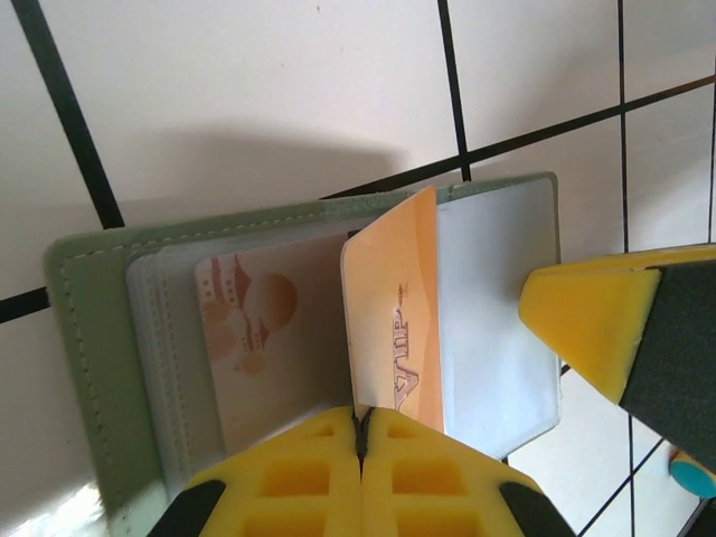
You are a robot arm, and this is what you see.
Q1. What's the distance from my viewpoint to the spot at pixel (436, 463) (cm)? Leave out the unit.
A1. 7

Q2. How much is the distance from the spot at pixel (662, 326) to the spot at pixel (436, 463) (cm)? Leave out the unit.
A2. 7

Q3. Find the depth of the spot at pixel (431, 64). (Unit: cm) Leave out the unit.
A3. 13

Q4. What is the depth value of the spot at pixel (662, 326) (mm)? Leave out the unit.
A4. 103

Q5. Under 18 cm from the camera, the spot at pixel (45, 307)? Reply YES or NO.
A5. YES

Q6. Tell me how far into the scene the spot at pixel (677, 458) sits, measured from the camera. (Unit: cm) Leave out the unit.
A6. 28

